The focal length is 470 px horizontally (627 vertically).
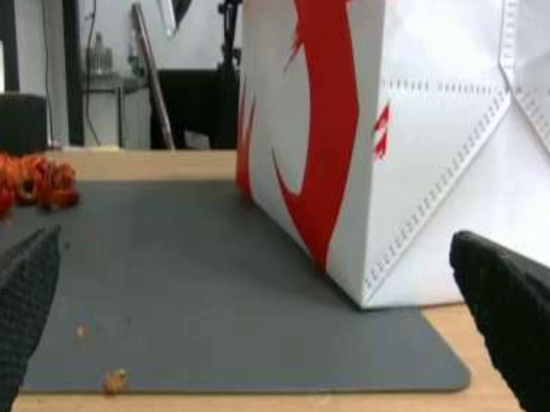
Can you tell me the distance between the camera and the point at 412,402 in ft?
0.675

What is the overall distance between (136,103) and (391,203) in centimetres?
210.8

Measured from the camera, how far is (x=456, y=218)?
28.6cm

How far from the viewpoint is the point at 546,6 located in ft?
0.934

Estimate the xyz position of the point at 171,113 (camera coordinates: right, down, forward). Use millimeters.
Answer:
(-605, -402, 2680)

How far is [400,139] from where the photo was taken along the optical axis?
266mm

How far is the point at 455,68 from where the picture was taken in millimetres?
271

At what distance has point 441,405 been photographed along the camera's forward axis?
0.670ft

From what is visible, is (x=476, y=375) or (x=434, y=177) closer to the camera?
(x=476, y=375)

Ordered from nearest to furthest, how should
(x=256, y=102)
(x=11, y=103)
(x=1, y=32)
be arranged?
(x=256, y=102)
(x=11, y=103)
(x=1, y=32)

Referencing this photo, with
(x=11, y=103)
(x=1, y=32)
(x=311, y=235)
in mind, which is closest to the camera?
(x=311, y=235)

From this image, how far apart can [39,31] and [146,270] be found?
102.1 centimetres

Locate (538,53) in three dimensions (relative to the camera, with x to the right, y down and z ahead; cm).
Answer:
(14.9, -6.5, 28.8)

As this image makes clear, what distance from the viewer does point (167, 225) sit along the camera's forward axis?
1.341 ft

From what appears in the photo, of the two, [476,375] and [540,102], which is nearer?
[476,375]

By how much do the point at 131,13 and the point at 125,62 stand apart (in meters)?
0.216

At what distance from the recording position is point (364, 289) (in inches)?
10.77

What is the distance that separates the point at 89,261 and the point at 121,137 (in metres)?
1.593

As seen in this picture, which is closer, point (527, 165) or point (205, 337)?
point (205, 337)

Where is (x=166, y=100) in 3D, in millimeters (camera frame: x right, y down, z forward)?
(-631, -459, 2669)

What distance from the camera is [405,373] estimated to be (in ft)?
0.732

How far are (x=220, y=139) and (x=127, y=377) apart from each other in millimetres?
2290

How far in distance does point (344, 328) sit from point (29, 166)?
36.2cm
